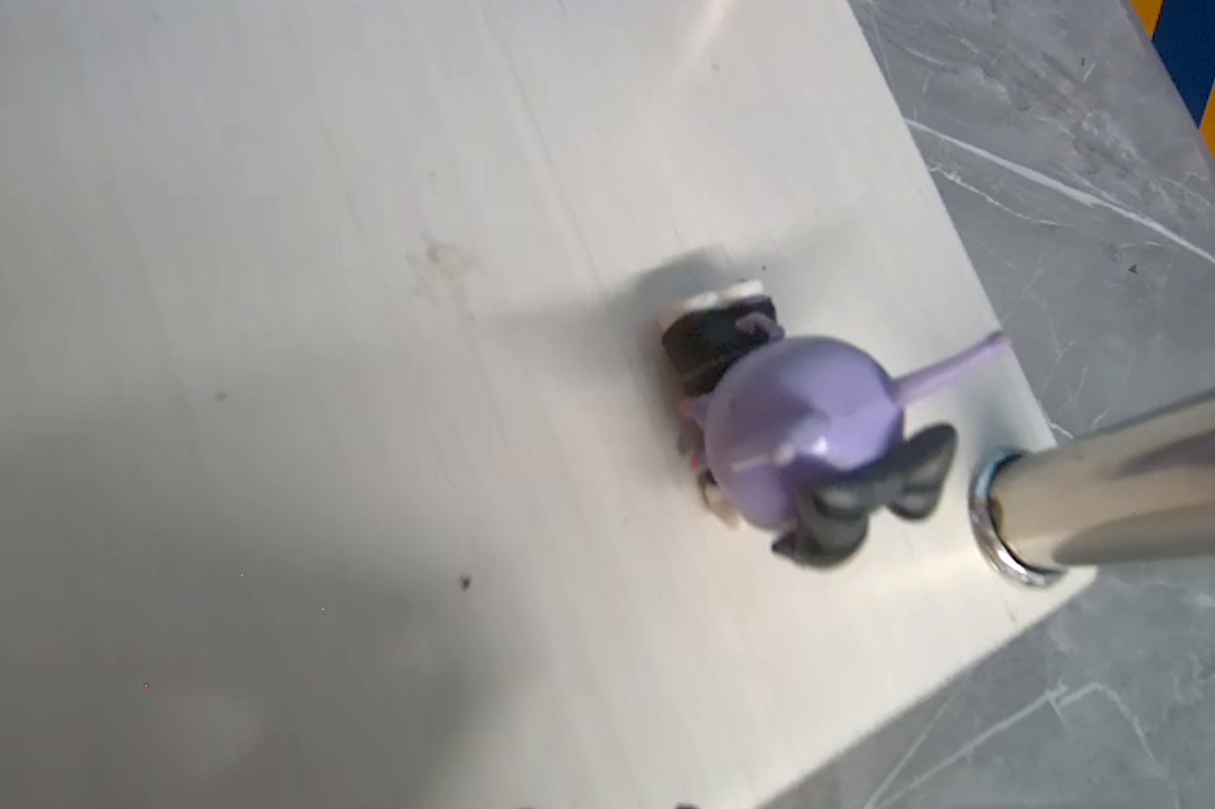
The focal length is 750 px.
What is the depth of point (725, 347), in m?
0.143
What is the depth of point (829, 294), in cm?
17.5
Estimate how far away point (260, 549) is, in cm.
12.3
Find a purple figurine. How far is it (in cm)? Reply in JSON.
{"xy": [810, 457], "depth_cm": 11.9}
